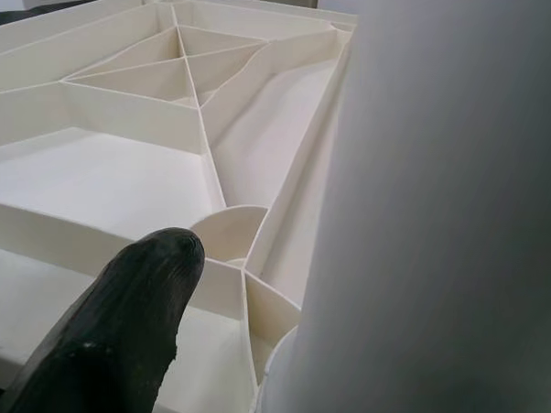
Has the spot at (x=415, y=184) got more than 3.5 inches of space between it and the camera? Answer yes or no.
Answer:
no
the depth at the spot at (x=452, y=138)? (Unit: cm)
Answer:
about 4.7 centimetres
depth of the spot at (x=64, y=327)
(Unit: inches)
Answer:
about 2.4 inches
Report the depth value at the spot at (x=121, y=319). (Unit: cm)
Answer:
about 6.2 centimetres
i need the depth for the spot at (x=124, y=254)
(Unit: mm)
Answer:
about 77 millimetres
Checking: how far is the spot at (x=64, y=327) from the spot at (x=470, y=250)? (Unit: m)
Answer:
about 0.065 metres
